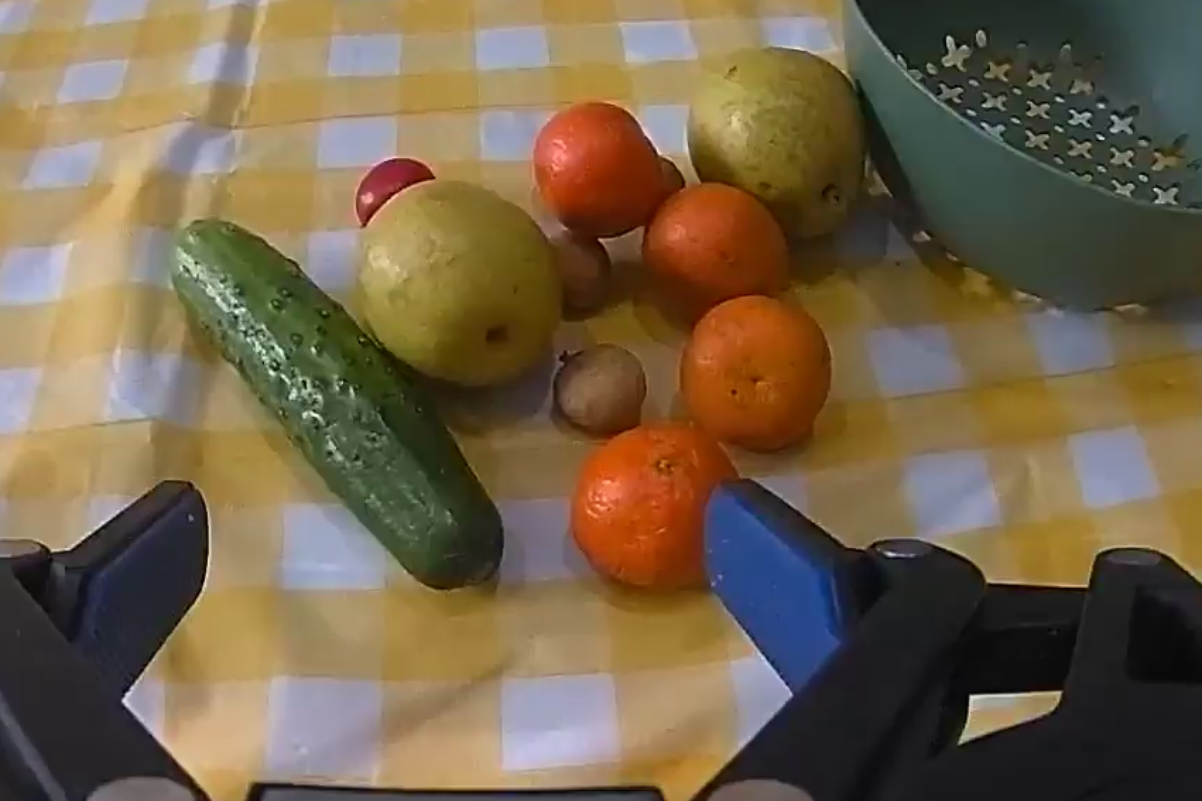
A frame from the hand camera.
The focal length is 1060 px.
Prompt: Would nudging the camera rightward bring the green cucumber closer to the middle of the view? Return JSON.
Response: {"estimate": "no"}

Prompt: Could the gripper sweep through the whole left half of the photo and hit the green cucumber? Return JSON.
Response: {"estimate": "yes"}

